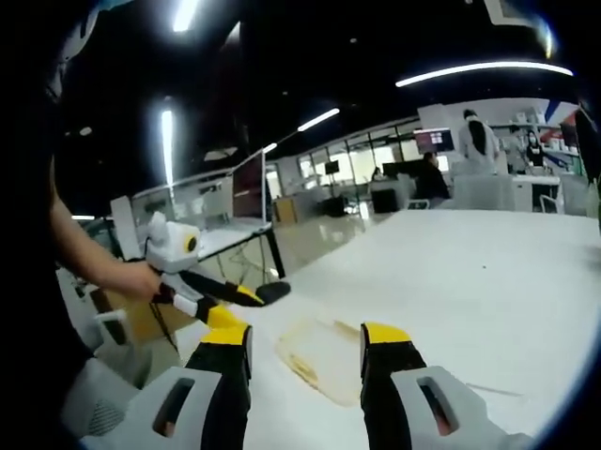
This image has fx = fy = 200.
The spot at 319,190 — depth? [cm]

I'd estimate 494.3 centimeters.

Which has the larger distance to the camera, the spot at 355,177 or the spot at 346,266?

the spot at 355,177

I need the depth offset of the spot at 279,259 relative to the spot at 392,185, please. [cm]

I'd say -302.1 centimeters.

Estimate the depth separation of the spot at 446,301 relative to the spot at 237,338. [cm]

Roughly 20.8 centimeters.

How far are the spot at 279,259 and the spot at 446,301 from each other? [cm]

About 68.2 centimeters apart.

